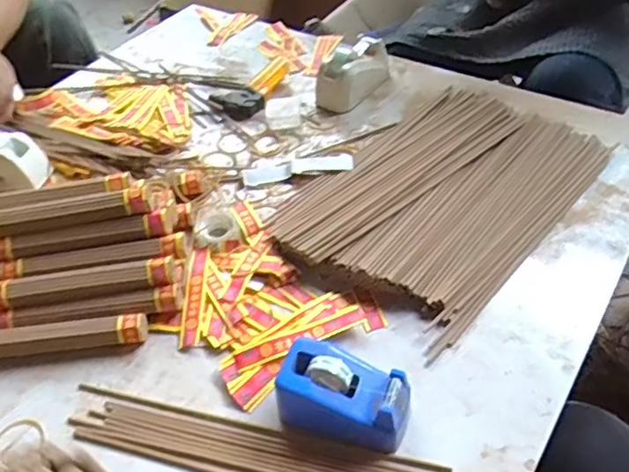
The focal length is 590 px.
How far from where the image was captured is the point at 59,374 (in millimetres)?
522

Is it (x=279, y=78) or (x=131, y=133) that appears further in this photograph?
(x=279, y=78)

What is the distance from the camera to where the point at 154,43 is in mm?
978

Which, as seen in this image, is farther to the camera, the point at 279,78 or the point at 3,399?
the point at 279,78

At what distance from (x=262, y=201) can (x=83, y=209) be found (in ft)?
0.631

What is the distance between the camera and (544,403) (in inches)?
18.52

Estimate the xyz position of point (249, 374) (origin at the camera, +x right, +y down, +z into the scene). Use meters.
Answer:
(-0.055, 0.118, 0.504)

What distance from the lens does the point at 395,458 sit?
44.5 centimetres

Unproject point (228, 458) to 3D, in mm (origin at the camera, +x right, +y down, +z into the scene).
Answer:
(-66, 171, 457)

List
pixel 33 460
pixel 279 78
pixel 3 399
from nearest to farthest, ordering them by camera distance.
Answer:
1. pixel 33 460
2. pixel 3 399
3. pixel 279 78

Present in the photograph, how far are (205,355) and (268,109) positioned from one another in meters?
0.370

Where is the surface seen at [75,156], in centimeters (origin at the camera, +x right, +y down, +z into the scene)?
(-28.9, -9.6, 71.6)

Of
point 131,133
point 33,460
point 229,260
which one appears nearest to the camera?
point 33,460

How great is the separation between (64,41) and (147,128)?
338 mm

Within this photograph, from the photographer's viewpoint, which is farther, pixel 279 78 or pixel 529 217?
pixel 279 78

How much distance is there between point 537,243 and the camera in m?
0.595

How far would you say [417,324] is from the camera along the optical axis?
53.0 cm

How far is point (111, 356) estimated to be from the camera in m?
0.533

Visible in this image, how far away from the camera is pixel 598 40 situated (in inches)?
32.97

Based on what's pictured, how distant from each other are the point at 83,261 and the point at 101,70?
0.447m

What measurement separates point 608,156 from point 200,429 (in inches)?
20.73

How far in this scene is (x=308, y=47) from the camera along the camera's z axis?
90.6 centimetres

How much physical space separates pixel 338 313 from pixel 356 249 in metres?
0.065
